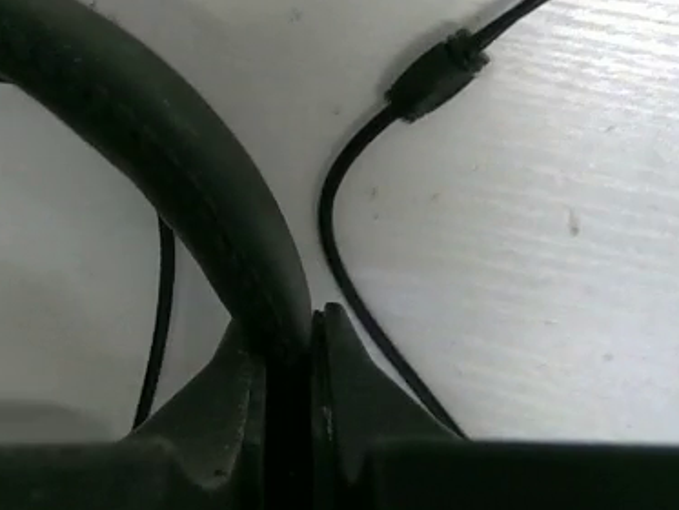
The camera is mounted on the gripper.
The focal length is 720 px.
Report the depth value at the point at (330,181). 6.2 inches.
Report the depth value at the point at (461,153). 6.1 inches.
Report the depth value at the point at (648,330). 6.6 inches.
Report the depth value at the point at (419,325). 6.8 inches.
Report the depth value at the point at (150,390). 7.2 inches.
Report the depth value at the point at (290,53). 5.8 inches.
